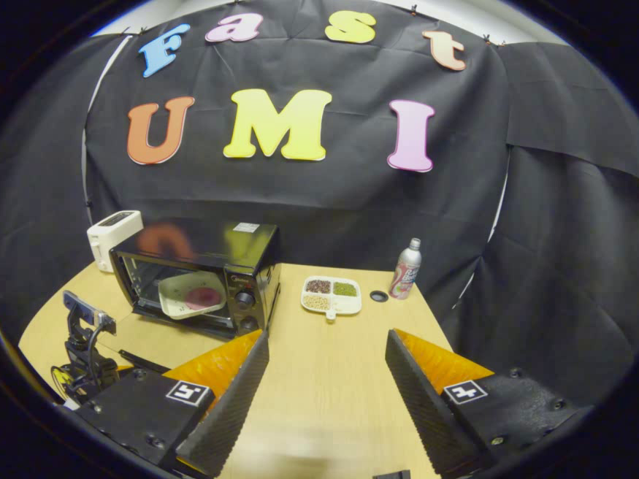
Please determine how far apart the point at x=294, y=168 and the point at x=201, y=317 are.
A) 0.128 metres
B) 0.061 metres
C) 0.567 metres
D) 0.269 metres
C)
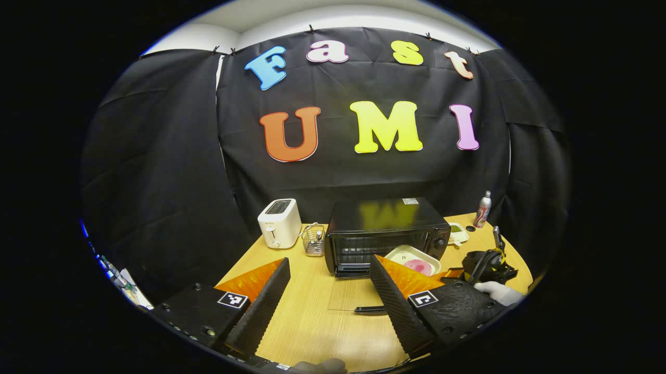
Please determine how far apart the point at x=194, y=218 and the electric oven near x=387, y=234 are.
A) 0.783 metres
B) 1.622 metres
A)
